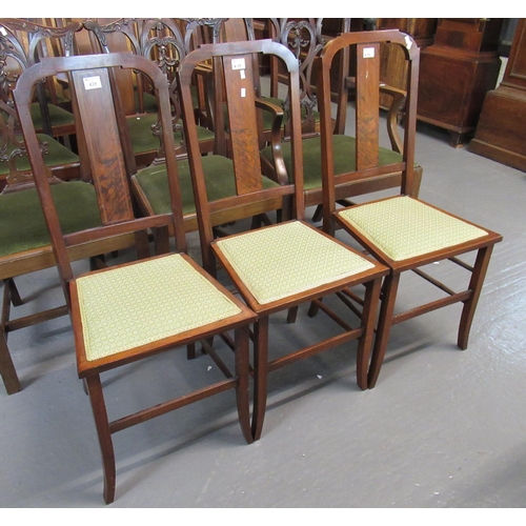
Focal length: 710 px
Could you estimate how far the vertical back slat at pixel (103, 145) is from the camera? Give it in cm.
approximately 181 centimetres
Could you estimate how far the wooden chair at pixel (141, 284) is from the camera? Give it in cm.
approximately 175 centimetres
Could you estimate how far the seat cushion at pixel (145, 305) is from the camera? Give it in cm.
approximately 167 centimetres
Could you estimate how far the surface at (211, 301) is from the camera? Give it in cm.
approximately 169 centimetres
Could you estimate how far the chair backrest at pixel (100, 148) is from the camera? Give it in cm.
approximately 181 centimetres
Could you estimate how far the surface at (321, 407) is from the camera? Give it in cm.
approximately 199 centimetres
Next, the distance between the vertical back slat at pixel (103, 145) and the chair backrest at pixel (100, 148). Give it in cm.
approximately 1 centimetre
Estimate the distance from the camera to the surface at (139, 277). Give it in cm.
approximately 178 centimetres
